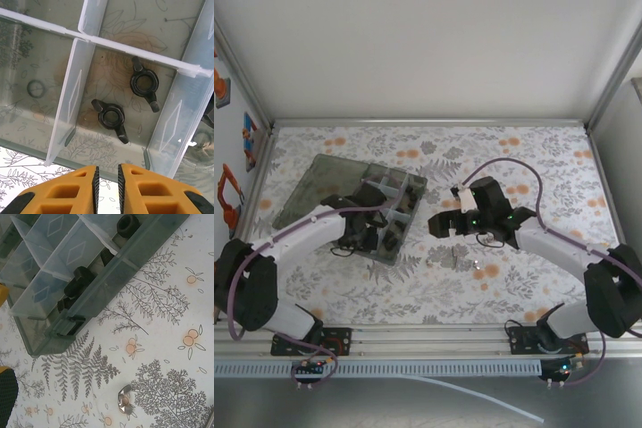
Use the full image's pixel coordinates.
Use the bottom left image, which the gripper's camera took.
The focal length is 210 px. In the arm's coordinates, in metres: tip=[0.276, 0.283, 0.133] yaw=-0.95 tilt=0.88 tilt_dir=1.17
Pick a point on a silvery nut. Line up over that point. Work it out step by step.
Silvery nut: pixel (126, 390)
Where the gripper would land: (191, 366)
Gap right in the image: about -0.067 m
Gap up in the image: about -0.026 m
Image right, in the arm's axes = (cos(yaw), sin(yaw)) = (cos(-0.95), sin(-0.95)) = (0.582, -0.813)
Image up, in the arm's axes = (-sin(yaw), cos(yaw)) = (0.813, 0.582)
Move = gap right * image right + gap up * image up = -0.067 * (0.582, -0.813) + (-0.026) * (0.813, 0.582) = (-0.060, 0.039) m
Goal = tip + move = (0.276, 0.283) + (-0.060, 0.039) = (0.216, 0.322) m
Length of the move = sqrt((-0.060)^2 + 0.039^2) = 0.072 m
Already lined up (within 0.02 m)? 0.072 >= 0.02, so no
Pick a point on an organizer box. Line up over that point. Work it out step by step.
Organizer box: pixel (125, 273)
Where the gripper would land: (191, 366)
Gap right in the image: about -0.053 m
Gap up in the image: about 0.092 m
Image right, in the arm's axes = (cos(yaw), sin(yaw)) = (cos(-0.95), sin(-0.95)) = (0.582, -0.813)
Image up, in the arm's axes = (-sin(yaw), cos(yaw)) = (0.813, 0.582)
Move = gap right * image right + gap up * image up = -0.053 * (0.582, -0.813) + 0.092 * (0.813, 0.582) = (0.044, 0.097) m
Goal = tip + move = (0.276, 0.283) + (0.044, 0.097) = (0.320, 0.380) m
Length of the move = sqrt(0.044^2 + 0.097^2) = 0.107 m
Already lined up (within 0.02 m)? 0.107 >= 0.02, so no
